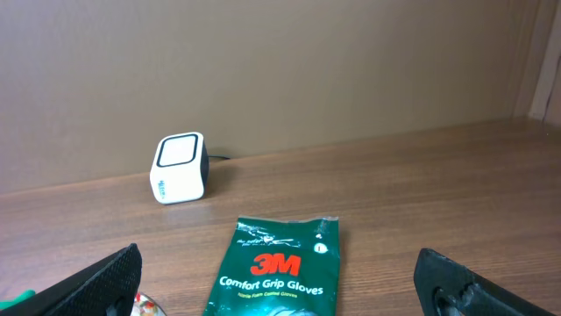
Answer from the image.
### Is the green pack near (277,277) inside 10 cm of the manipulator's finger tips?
No.

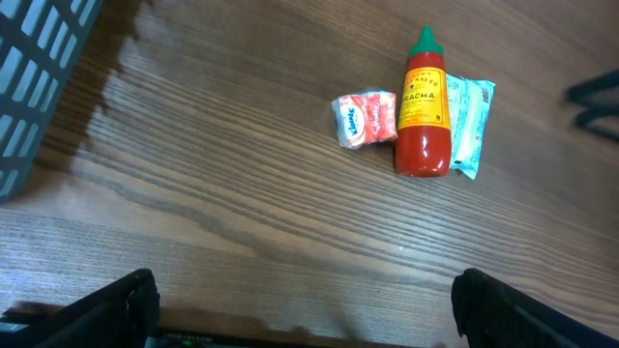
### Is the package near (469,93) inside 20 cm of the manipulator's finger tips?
No.

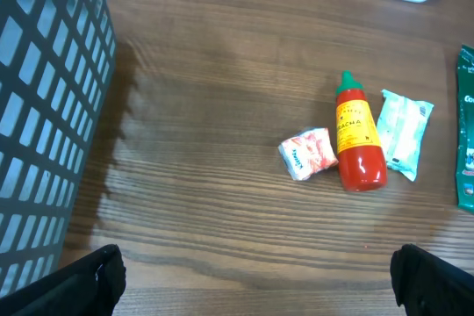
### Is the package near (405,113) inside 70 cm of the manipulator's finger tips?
Yes.

